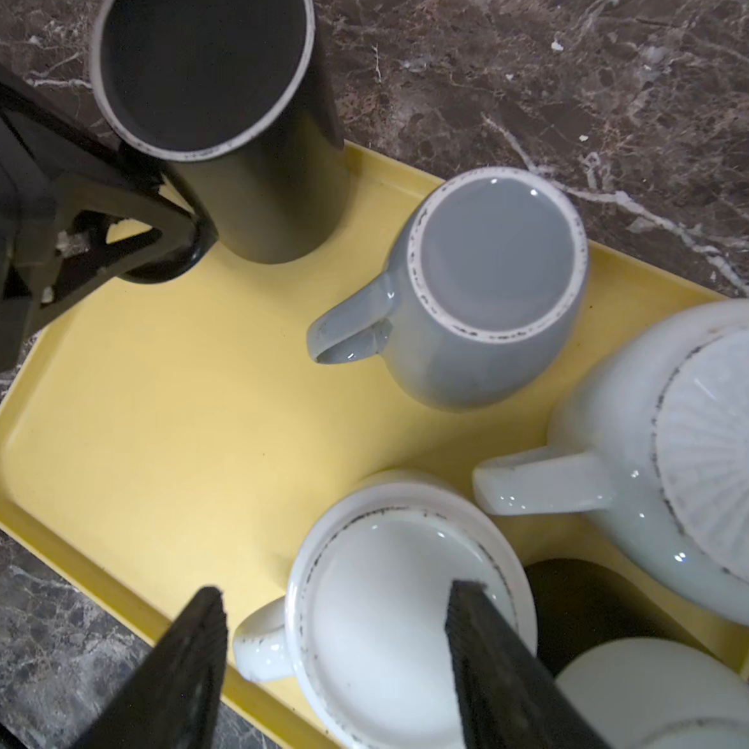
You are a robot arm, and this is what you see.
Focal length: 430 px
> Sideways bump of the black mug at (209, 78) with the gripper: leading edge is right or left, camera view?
left
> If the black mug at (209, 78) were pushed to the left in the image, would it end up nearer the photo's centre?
no
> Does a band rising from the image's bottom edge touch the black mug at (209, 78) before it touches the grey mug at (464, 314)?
no
